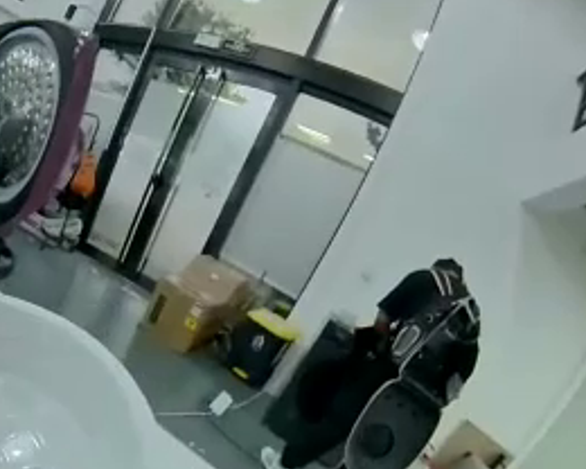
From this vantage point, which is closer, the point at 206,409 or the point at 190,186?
the point at 206,409

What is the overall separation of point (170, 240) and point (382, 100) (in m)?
2.384

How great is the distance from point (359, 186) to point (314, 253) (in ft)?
2.323

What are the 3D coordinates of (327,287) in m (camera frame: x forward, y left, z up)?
(3.006, -0.300, -0.431)

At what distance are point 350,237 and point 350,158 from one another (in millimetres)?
749

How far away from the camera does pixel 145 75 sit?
3673 mm

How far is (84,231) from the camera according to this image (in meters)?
3.597

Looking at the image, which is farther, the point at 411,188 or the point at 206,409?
the point at 411,188

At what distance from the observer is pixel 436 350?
4.599 feet

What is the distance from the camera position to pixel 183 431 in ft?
5.045

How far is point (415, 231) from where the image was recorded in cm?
294.7

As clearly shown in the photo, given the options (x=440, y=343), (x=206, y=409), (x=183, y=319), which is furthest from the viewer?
(x=183, y=319)

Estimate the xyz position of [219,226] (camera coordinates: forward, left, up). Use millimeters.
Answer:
(3390, 693, 92)

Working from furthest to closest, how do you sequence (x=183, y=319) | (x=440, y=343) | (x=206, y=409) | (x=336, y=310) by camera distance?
(x=336, y=310)
(x=183, y=319)
(x=206, y=409)
(x=440, y=343)

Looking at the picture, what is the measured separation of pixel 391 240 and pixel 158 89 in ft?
9.126

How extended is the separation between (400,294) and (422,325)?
26.6 centimetres

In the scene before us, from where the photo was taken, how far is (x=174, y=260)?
134.96 inches

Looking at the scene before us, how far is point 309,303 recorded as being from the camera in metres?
3.017

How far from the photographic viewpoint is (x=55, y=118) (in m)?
0.312

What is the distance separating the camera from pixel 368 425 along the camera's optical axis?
131.8cm

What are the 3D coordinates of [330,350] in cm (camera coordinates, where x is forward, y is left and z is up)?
(214.1, -25.8, -69.8)

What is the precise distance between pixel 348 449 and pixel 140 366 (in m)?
1.413
